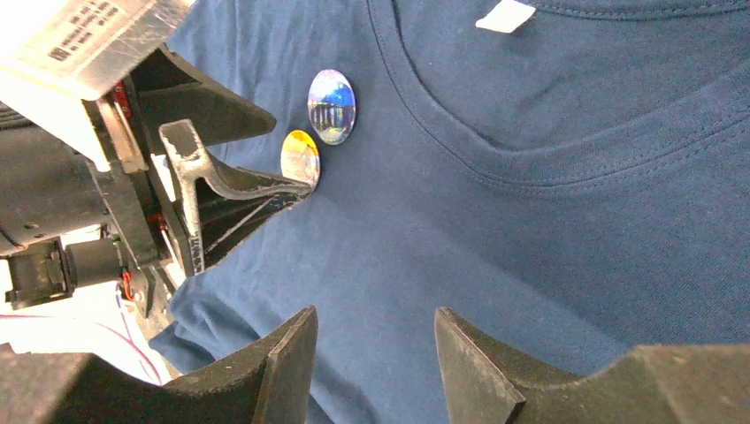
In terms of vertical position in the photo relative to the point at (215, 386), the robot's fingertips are further up.
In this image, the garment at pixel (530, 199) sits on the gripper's right.
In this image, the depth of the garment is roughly 16 centimetres.
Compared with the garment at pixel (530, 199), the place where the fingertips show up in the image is lower.
